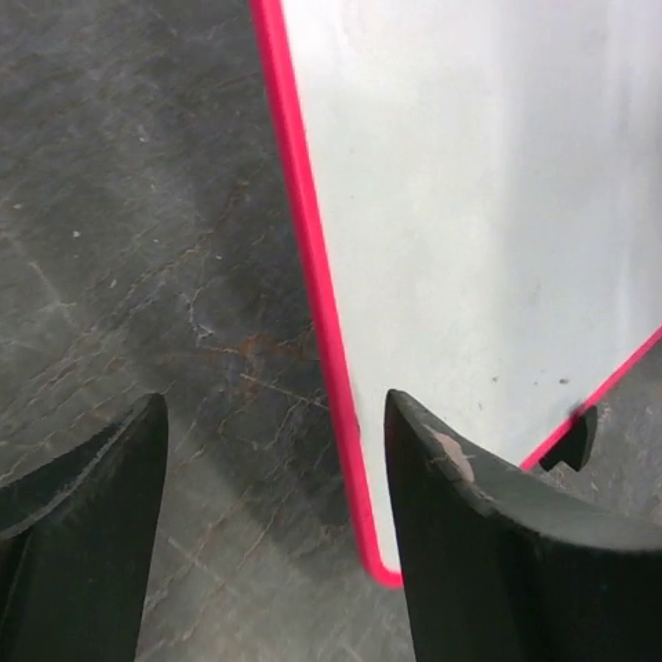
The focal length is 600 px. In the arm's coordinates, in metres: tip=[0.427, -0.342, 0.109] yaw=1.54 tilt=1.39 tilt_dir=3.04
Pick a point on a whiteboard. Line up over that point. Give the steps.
Whiteboard: at (527, 138)
Spot straight below the gripper: (192, 492)
Offset right in the picture ≈ 0.085 m
Offset up in the picture ≈ 0.101 m
Picture right, in the arm's axes = (cos(yaw), sin(yaw)) = (cos(1.54), sin(1.54)) = (0.031, 1.000)
Picture up, in the arm's axes = (-sin(yaw), cos(yaw)) = (-1.000, 0.031)
Move = offset right × picture right + offset up × picture up = 0.085 × (0.031, 1.000) + 0.101 × (-1.000, 0.031) = (-0.098, 0.088) m
Goal = tip + move = (0.427, -0.342) + (-0.098, 0.088) = (0.329, -0.254) m
Distance to move = √((-0.098)² + 0.088²) = 0.132 m
Lined up already (within 0.02 m)? 0.132 ≥ 0.02, so no
